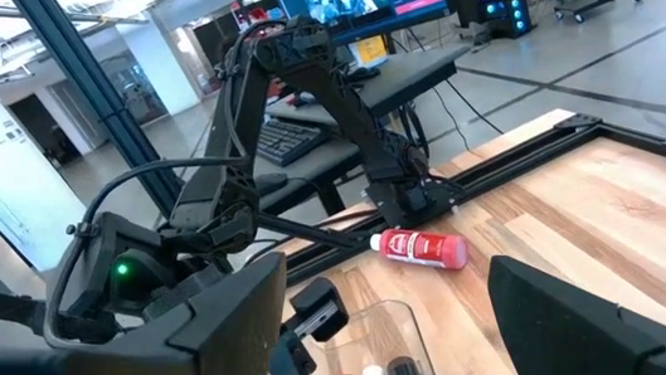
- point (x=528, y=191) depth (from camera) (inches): 26.8
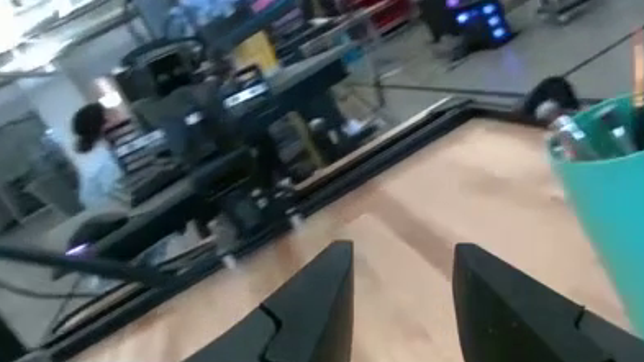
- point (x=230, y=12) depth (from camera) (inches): 46.6
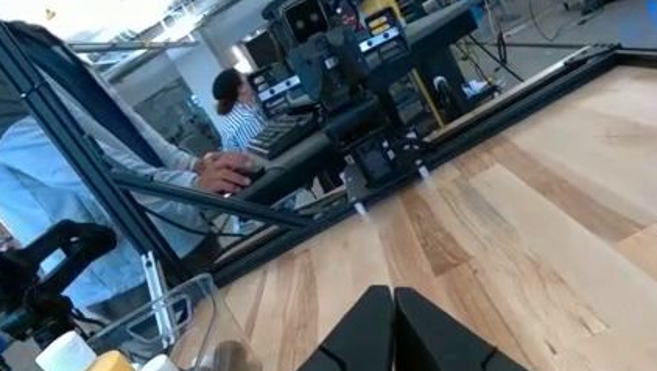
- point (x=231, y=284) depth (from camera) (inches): 30.7
